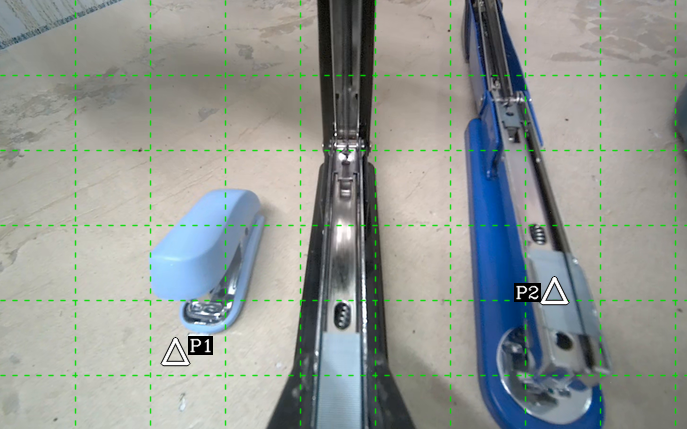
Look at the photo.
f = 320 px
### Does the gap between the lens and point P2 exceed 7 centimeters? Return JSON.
{"answer": true}

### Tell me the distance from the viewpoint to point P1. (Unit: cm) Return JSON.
{"answer_cm": 14.0}

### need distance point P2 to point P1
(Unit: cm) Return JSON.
{"answer_cm": 14.8}

